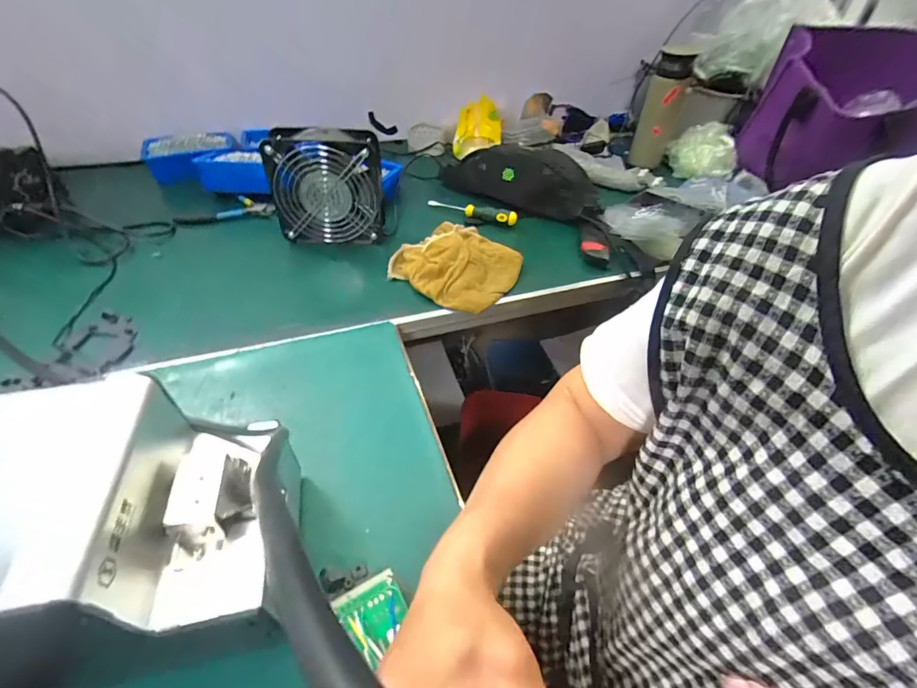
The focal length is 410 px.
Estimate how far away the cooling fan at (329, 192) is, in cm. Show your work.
Edge pixels: (264, 169), (381, 169)
Physical size ≈ 16.9 cm
Size in the image = 381 - 264 = 117 px
Distance from the camera = focal length · physical size / size in the image = 410 · 16.9 / 117 = 59.2 cm
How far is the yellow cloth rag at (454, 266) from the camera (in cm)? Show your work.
Edge pixels: (402, 244), (502, 297)
Physical size ≈ 15.9 cm
Size in the image = √((502 - 402)² + (297 - 244)²) = 113 px
Distance from the camera = focal length · physical size / size in the image = 410 · 15.9 / 113 = 57.7 cm
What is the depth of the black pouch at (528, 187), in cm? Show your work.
Edge pixels: (440, 171), (597, 205)
Physical size ≈ 28.6 cm
Size in the image = √((597 - 440)² + (205 - 171)²) = 161 px
Distance from the camera = focal length · physical size / size in the image = 410 · 28.6 / 161 = 72.8 cm
